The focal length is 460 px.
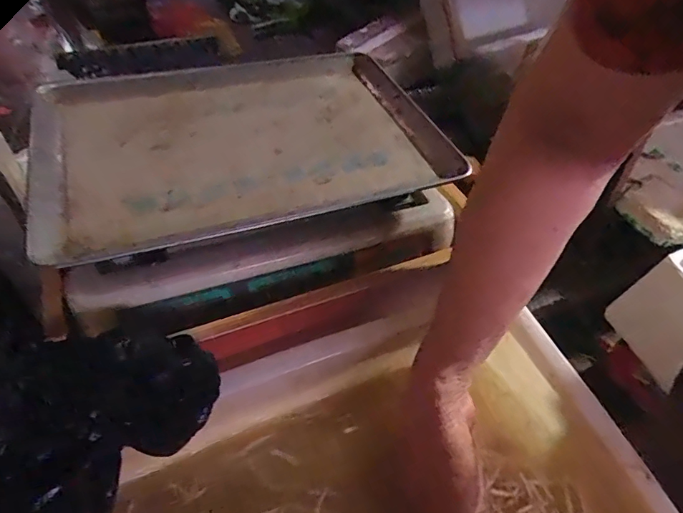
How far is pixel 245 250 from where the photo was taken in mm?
355

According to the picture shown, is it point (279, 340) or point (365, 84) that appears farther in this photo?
point (365, 84)

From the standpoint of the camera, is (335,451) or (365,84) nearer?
(335,451)

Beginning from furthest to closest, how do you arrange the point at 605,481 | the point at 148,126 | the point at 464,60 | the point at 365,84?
the point at 464,60
the point at 365,84
the point at 148,126
the point at 605,481

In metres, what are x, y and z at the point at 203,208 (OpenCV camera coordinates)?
(-0.104, -0.036, 0.350)

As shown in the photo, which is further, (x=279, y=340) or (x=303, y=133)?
(x=303, y=133)

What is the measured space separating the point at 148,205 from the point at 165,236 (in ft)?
0.123

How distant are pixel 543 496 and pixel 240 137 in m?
0.386

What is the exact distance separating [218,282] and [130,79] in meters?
0.232

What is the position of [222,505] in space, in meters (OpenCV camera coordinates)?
(-0.092, 0.192, 0.359)

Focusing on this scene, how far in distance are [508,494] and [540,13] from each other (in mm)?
1374

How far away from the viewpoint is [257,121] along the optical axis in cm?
43.6

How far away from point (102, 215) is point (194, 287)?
0.282ft

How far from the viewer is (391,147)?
0.416 m

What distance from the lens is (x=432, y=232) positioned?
15.87 inches

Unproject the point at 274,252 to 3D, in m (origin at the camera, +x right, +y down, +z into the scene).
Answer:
(-0.052, -0.003, 0.362)

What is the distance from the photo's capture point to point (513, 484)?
1.195 feet

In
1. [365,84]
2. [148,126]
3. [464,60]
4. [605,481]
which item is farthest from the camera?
[464,60]

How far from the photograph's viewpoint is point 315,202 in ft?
1.197

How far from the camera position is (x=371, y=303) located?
1.203 ft

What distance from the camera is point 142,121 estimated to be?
42.2 centimetres

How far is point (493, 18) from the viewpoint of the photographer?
1.293 meters
